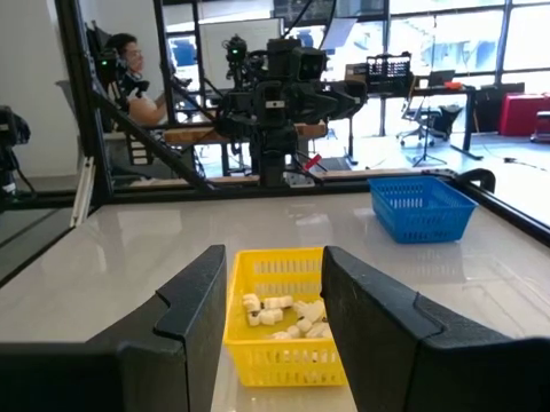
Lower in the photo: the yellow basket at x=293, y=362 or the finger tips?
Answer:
the yellow basket at x=293, y=362
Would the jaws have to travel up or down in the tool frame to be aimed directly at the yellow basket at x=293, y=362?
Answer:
down
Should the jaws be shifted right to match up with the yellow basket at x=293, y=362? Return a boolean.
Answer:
true
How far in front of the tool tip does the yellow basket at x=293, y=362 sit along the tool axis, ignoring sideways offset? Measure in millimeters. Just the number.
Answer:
140
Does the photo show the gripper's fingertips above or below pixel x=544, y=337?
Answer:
above
